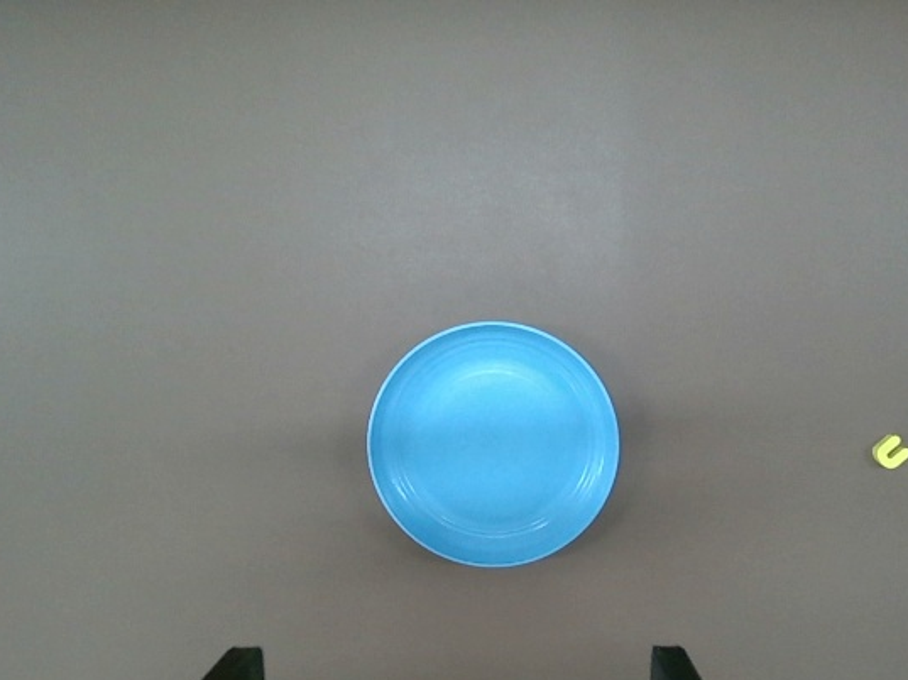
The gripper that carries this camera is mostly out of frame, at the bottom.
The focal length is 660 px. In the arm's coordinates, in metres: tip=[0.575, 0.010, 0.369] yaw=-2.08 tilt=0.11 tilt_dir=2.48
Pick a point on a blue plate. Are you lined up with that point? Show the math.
Blue plate: pixel (492, 432)
Where the gripper would land: (495, 400)
Gap right in the image: about -0.003 m
Gap up in the image: about -0.026 m
Image right, in the arm's axes = (cos(yaw), sin(yaw)) = (cos(-2.08), sin(-2.08)) = (-0.487, -0.873)
Image up, in the arm's axes = (-sin(yaw), cos(yaw)) = (0.873, -0.487)
Move = gap right * image right + gap up * image up = -0.003 * (-0.487, -0.873) + (-0.026) * (0.873, -0.487) = (-0.021, 0.015) m
Target = tip + move = (0.575, 0.010) + (-0.021, 0.015) = (0.554, 0.025) m
Length of the move = sqrt((-0.021)^2 + 0.015^2) = 0.026 m
Lined up (within 0.02 m)? 0.026 >= 0.02, so no
